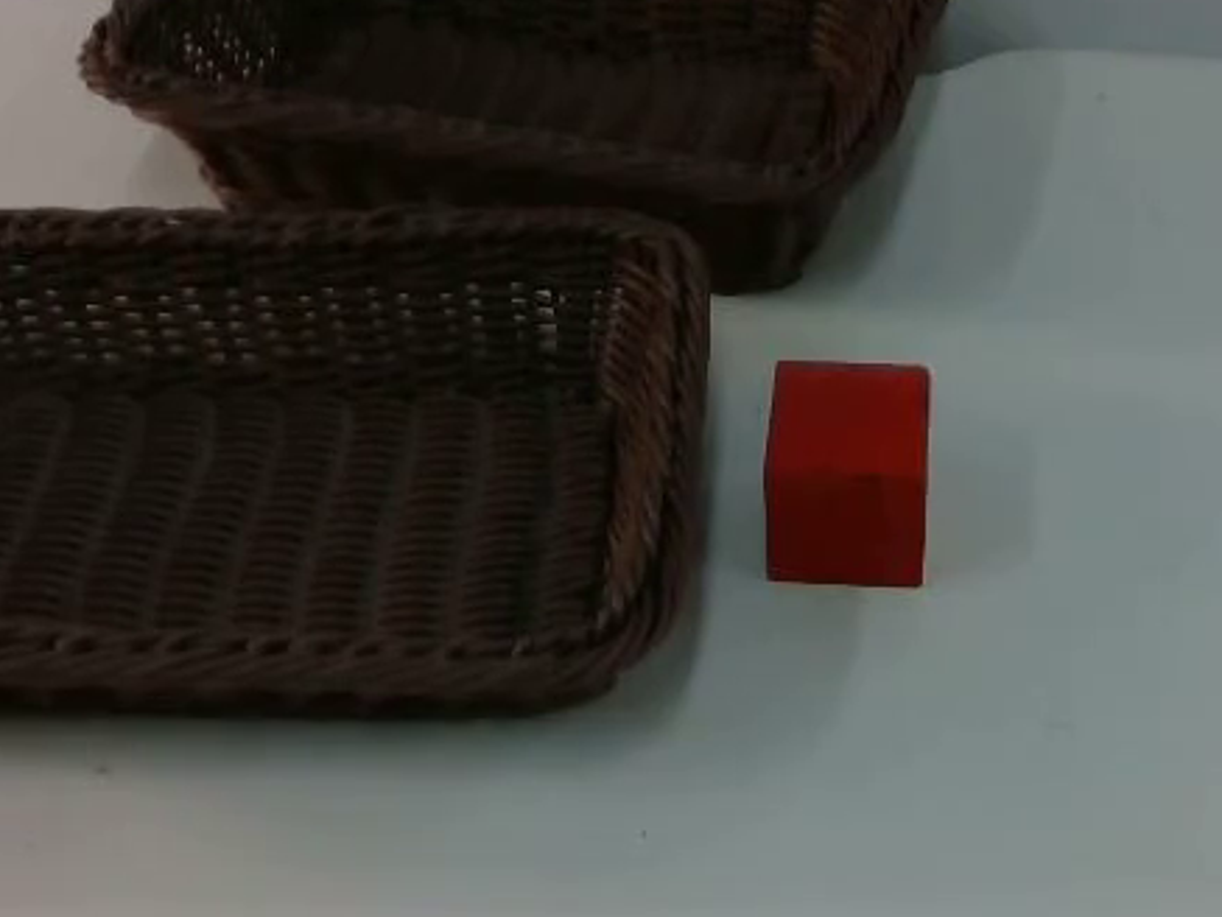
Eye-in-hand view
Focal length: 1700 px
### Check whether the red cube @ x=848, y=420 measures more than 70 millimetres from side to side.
No

